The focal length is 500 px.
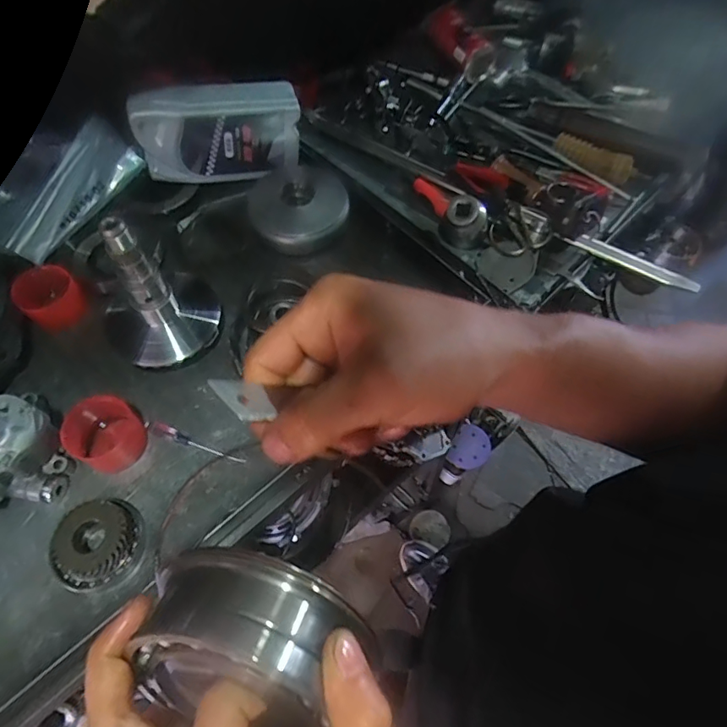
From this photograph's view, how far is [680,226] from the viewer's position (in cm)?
142.5

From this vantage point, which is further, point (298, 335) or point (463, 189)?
point (463, 189)

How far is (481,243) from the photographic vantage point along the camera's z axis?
72.2cm

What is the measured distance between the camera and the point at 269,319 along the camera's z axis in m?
0.489

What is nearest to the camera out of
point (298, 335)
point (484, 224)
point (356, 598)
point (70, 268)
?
point (298, 335)

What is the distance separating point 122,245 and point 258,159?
31.0 cm

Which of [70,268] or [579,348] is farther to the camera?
[70,268]

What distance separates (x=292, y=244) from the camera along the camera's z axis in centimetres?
64.3

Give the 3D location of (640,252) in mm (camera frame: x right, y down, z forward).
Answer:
(694, -278, 1257)

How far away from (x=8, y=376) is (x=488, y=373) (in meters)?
0.574

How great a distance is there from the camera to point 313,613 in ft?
0.662

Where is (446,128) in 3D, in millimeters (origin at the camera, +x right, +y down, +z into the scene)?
(140, -395, 843)

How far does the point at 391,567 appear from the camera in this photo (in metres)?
1.254

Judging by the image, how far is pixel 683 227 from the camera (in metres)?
1.429

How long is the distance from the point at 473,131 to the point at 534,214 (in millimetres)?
226

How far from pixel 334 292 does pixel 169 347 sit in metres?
0.423

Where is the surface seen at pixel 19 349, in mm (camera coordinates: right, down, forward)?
(-393, -16, 572)

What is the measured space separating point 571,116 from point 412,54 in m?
0.321

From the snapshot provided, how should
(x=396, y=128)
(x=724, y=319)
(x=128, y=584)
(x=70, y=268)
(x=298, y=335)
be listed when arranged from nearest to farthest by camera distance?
(x=298, y=335)
(x=128, y=584)
(x=70, y=268)
(x=396, y=128)
(x=724, y=319)

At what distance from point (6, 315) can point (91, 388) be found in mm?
130

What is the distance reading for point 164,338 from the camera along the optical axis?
569 millimetres

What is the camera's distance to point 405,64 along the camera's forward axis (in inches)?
36.00
